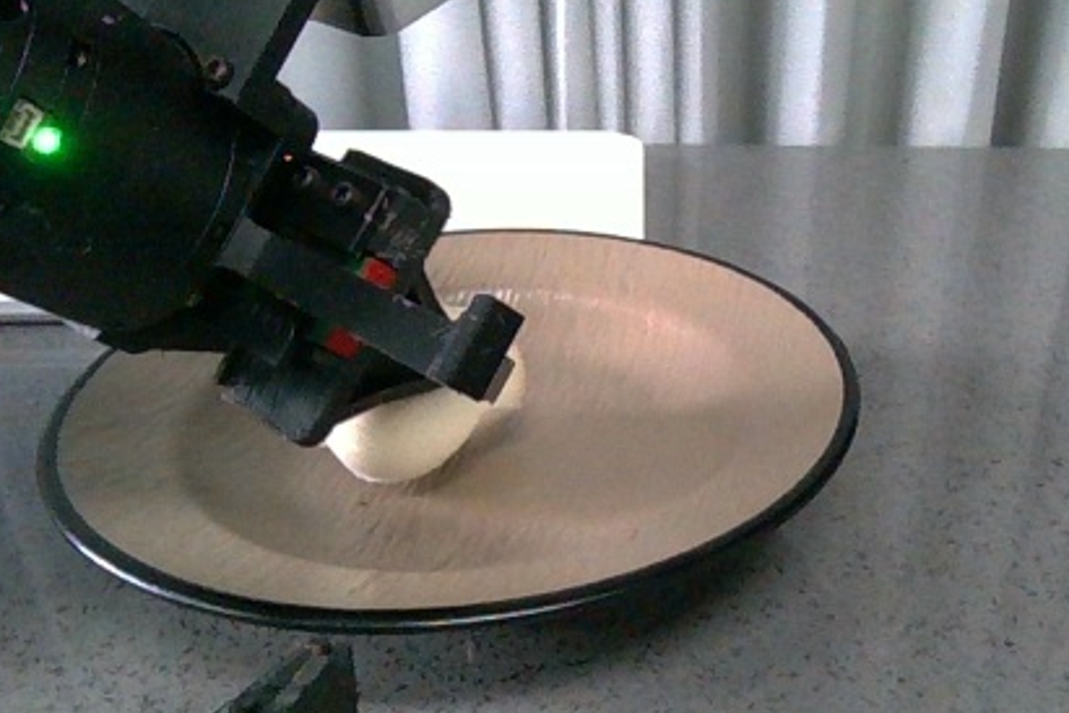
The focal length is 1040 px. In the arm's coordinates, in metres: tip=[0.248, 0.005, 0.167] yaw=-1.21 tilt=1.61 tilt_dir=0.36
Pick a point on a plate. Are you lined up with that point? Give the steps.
Plate: pixel (687, 415)
Spot straight below the gripper: below the image
Gap right in the image ≈ -0.006 m
Gap up in the image ≈ 0.216 m
Image right, in the arm's axes = (cos(yaw), sin(yaw)) = (cos(-1.21), sin(-1.21)) = (0.353, -0.936)
Image up, in the arm's axes = (-sin(yaw), cos(yaw)) = (0.936, 0.353)
Move = gap right × image right + gap up × image up = -0.006 × (0.353, -0.936) + 0.216 × (0.936, 0.353) = (0.200, 0.082) m
New position = tip + move = (0.248, 0.005) + (0.200, 0.082) = (0.448, 0.087) m
Distance to move = √(0.200² + 0.082²) = 0.216 m
Lined up (within 0.02 m)? 0.216 ≥ 0.02, so no
